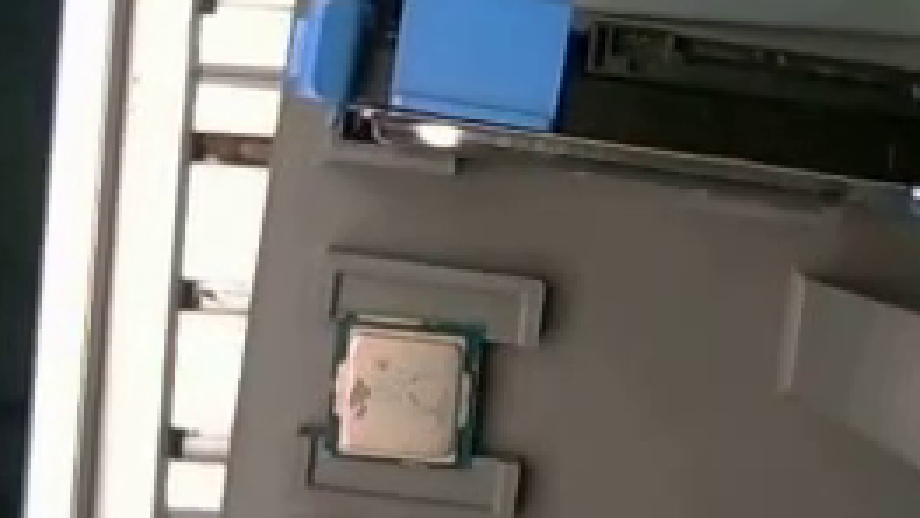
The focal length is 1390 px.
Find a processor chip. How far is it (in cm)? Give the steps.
Position in the image: (400, 372)
Edge pixels: (334, 387), (473, 398)
Size in the image = √((473 − 334)² + (398 − 387)²) = 139 px
Actual size ≈ 3.5 cm
Distance = focal length × actual size ÷ size in the image = 1390 × 3.5 ÷ 139 = 35.0 cm
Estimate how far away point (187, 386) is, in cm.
37.0
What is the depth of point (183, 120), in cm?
37.2
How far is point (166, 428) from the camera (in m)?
0.370
